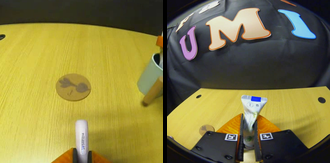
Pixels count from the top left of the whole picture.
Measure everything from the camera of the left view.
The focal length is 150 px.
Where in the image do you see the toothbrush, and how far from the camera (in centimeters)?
(81, 139), 13.5 centimeters

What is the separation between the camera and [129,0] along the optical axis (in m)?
0.464

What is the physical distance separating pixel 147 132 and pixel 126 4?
0.525 meters

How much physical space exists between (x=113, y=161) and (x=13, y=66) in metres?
0.357

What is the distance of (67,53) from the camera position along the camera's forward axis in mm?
415

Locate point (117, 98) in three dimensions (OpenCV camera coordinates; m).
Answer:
(0.081, 0.043, 0.313)

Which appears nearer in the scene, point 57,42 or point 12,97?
point 12,97

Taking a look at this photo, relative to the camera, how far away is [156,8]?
477 millimetres

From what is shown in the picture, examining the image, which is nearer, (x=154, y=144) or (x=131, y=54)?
(x=154, y=144)

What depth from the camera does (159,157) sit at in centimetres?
21.8

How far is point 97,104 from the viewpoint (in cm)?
29.9

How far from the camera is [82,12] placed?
1.707ft

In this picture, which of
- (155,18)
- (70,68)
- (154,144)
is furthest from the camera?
(155,18)

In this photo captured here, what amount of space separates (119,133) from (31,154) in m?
0.172

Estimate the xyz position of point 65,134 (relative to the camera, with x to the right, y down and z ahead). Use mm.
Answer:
(-30, 110, 248)

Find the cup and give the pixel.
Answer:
[156, 76]

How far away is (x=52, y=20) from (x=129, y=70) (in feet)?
1.304

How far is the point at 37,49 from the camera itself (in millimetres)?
422

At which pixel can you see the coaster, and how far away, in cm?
(73, 87), 32.4 cm

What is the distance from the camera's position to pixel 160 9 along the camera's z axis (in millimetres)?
477
